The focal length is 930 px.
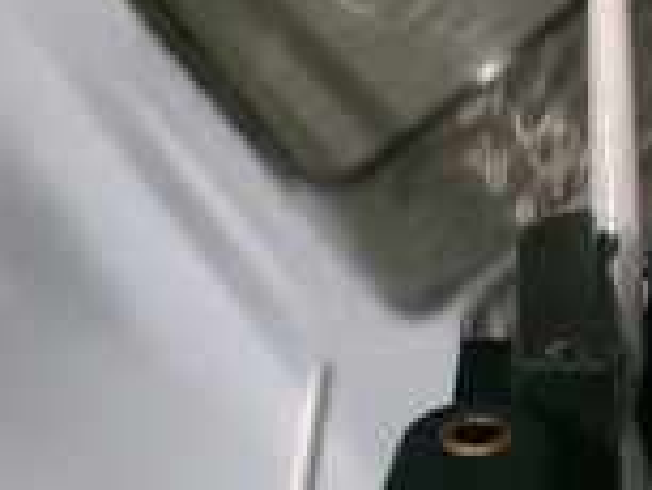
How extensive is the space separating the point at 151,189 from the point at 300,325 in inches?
2.69

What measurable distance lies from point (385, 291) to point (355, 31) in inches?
3.64

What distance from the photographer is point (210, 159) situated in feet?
0.947

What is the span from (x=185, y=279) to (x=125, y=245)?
0.024 m

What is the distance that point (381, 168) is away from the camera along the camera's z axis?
176 mm

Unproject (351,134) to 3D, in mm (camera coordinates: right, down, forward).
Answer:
(8, -32, 275)

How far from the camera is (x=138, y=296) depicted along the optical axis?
276mm

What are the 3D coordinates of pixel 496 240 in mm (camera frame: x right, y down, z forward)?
(43, -1, 230)

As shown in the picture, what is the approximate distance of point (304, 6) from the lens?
302 mm

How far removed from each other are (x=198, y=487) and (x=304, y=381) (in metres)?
0.036

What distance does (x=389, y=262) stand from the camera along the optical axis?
211 millimetres

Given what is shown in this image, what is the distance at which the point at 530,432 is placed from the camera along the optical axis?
0.219 feet

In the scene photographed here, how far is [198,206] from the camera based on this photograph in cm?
28.3

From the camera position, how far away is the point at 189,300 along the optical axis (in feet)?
0.885

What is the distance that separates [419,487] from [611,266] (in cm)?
3.5

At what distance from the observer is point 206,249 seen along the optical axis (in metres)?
0.275

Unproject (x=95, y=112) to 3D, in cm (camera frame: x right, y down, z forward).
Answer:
(-7.0, -4.2, 31.1)

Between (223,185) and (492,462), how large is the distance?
0.737ft
